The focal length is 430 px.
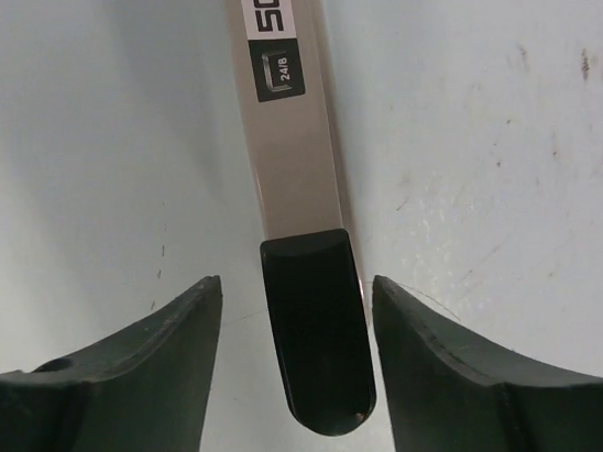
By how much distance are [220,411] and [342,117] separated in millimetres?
143

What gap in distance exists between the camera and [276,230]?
5.05 inches

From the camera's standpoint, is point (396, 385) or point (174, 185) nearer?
point (396, 385)

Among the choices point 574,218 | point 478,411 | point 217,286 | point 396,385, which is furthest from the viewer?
point 574,218

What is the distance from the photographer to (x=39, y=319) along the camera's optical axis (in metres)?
0.185

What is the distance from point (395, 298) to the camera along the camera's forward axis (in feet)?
0.389

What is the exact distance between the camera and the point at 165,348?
0.288 ft

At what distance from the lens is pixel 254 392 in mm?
194

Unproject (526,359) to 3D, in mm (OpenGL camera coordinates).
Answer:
(42, -25, -80)

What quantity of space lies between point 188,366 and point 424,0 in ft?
0.442

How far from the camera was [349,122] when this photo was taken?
15.6 cm

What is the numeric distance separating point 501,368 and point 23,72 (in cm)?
17.6

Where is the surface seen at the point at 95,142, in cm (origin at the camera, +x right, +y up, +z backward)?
(-7.7, 3.1, -16.1)

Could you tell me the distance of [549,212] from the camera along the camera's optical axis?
164 mm

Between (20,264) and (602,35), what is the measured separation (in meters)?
0.235

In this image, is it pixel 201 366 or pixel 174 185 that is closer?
pixel 201 366

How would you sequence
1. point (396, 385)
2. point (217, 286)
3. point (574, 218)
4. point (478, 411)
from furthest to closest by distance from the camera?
point (574, 218)
point (217, 286)
point (396, 385)
point (478, 411)

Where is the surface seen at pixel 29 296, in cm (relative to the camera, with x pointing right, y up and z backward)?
(-11.7, -3.0, -18.2)

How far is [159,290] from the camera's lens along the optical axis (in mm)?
179

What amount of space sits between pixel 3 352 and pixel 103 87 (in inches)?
5.13

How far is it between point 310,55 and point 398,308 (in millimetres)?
74

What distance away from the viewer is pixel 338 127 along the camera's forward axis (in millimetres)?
157

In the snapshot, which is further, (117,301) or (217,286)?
(117,301)
